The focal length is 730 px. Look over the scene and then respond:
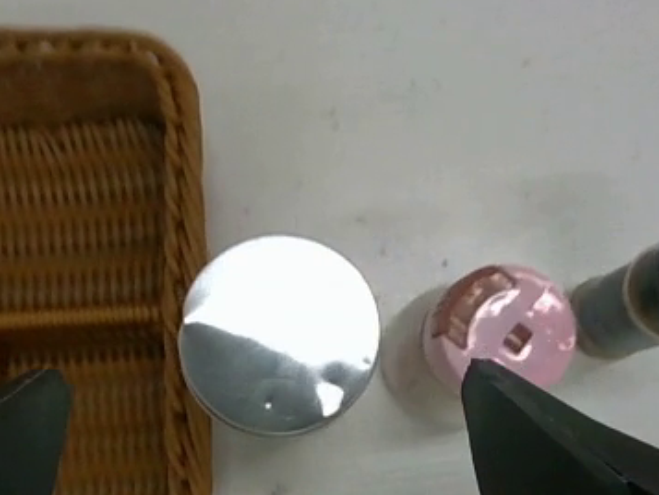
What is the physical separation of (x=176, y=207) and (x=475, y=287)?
127 mm

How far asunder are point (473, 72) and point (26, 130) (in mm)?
231

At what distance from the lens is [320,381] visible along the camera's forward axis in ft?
0.653

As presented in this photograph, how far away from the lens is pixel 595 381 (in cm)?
35.2

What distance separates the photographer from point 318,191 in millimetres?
369

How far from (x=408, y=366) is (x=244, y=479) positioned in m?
0.094

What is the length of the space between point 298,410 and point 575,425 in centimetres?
10.4

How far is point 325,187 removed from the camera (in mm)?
370

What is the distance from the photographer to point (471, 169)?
37.5 cm

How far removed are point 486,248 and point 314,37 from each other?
0.467ft

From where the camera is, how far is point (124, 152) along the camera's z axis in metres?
0.356

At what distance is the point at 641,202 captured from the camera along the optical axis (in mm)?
375

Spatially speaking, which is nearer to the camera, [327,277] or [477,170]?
[327,277]

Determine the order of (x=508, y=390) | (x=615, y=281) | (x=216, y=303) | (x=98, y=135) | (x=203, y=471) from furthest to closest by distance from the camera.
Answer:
(x=98, y=135) → (x=615, y=281) → (x=203, y=471) → (x=216, y=303) → (x=508, y=390)

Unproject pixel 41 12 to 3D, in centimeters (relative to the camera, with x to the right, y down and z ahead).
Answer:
(-15.5, -12.6, 38.7)

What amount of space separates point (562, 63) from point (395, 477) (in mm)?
229

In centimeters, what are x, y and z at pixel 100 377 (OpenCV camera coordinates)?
(-10.8, 6.2, 33.5)

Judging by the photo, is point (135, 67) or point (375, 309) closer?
point (375, 309)

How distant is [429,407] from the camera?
1.133ft

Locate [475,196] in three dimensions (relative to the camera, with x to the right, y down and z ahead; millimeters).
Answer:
(73, -25, 372)

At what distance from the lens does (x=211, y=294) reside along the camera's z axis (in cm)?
20.3

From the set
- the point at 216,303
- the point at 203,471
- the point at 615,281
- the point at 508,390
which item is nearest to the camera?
the point at 508,390

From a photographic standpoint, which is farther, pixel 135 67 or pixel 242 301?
pixel 135 67
